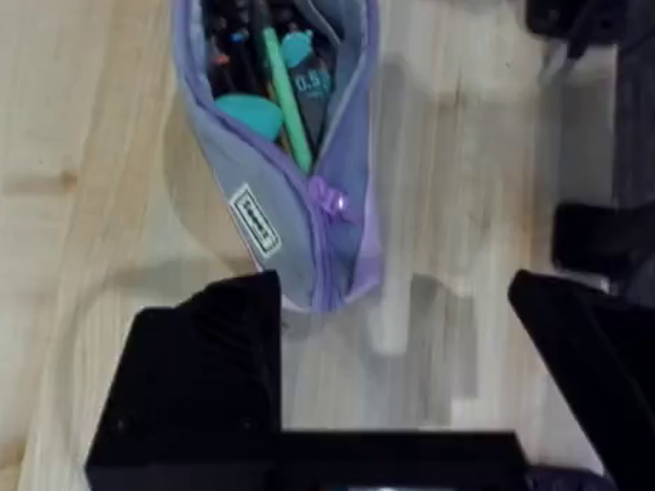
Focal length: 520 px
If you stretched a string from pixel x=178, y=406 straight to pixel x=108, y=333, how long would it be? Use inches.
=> Somewhere around 8.4 in.
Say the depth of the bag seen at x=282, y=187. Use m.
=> 0.253 m from the camera.
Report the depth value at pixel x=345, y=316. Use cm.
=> Around 33.5 cm.
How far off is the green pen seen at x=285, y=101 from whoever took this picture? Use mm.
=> Approximately 305 mm.
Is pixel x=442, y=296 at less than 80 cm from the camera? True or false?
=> true
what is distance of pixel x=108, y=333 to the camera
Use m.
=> It's roughly 0.309 m from the lens.
